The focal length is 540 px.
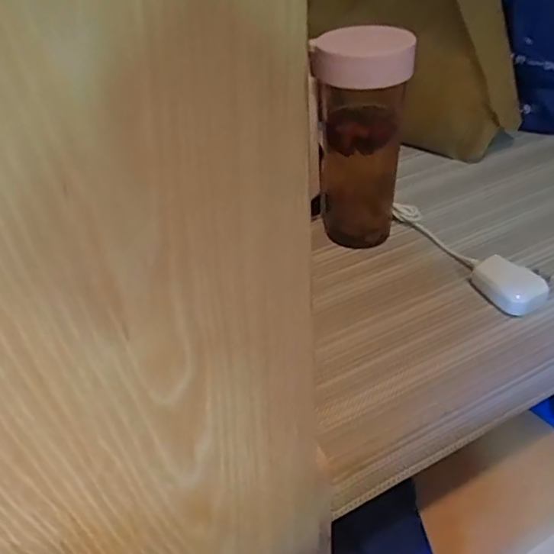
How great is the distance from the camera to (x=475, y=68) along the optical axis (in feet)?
2.025

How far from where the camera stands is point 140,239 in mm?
179

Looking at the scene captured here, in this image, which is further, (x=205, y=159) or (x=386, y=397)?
(x=386, y=397)

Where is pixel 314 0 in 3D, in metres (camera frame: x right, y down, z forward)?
(0.047, -0.353, 0.693)

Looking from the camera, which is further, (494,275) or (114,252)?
(494,275)

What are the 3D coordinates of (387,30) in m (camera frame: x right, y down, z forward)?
(0.092, -0.205, 0.451)

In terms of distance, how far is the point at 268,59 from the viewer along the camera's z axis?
0.168 m

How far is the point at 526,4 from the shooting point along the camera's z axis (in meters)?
0.618

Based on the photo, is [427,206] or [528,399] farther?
[427,206]

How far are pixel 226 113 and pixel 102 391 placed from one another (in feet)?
0.370

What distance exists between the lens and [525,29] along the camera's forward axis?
0.628m

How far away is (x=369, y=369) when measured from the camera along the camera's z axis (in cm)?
42.6

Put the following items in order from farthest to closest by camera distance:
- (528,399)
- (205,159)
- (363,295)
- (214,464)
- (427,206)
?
1. (427,206)
2. (363,295)
3. (528,399)
4. (214,464)
5. (205,159)

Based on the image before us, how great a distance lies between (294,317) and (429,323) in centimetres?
26.0

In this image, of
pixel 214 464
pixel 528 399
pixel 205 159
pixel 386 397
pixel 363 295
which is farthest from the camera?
pixel 363 295

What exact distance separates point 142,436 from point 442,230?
1.332ft

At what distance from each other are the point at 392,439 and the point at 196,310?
8.95 inches

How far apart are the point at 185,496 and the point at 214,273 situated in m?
0.128

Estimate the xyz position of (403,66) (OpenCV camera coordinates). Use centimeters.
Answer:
(9.9, -16.5, 42.5)

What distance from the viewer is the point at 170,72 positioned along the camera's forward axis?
156 millimetres

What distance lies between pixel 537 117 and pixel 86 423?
2.127 feet

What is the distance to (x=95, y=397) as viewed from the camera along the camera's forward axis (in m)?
0.207

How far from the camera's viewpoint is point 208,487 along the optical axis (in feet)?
0.892
